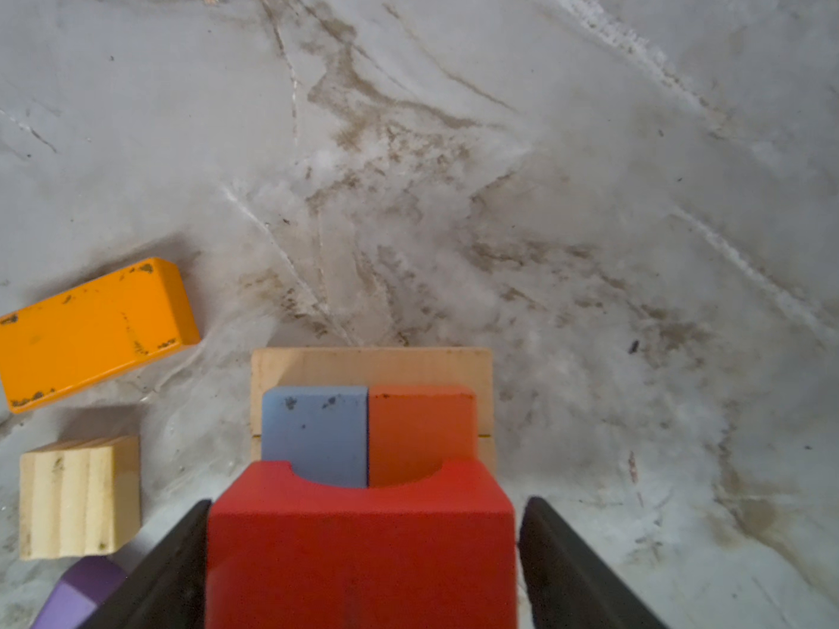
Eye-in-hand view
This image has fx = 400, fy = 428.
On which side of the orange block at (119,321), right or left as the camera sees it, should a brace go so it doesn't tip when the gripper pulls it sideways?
right

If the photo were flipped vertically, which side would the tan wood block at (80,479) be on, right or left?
left

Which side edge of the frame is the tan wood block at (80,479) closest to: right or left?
left

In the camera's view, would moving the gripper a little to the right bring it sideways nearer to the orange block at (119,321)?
no

